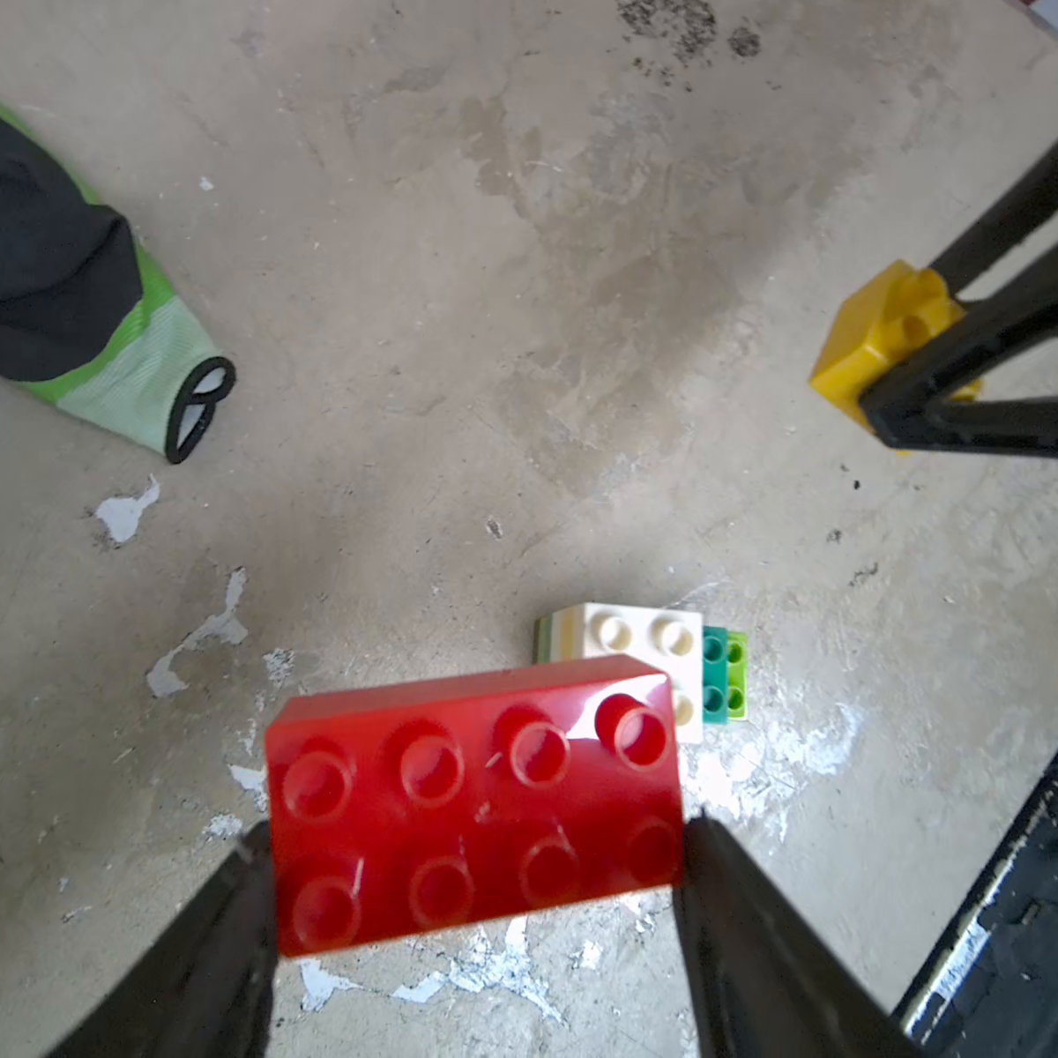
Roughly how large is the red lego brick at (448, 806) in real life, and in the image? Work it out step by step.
True size ≈ 6.1 cm
Edges: (272, 830), (677, 776)
Size in the image = √((677 - 272)² + (830 - 776)²) = 409 px
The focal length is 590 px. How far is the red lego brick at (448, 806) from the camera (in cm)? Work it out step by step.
Distance = focal length × true size / size in the image = 590 × 6.1 / 409 = 8.8 cm
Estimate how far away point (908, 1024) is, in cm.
24.4
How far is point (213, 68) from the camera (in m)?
0.320
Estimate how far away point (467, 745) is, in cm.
9.0
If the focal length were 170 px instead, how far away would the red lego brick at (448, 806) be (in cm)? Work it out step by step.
Distance = focal length × true size / size in the image = 170 × 6.1 / 409 = 2.5 cm
